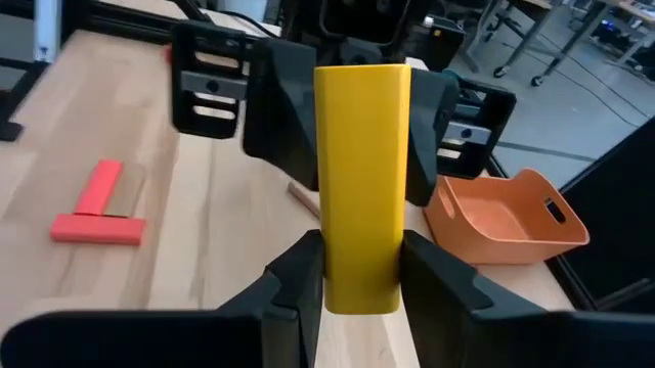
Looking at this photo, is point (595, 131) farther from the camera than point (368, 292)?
yep
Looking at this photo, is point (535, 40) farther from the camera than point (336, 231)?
yep
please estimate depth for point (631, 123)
3.75m
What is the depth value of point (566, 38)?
3.98m
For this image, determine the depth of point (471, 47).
3.49m
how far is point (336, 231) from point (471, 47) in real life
4.00m
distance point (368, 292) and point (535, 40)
4.49m
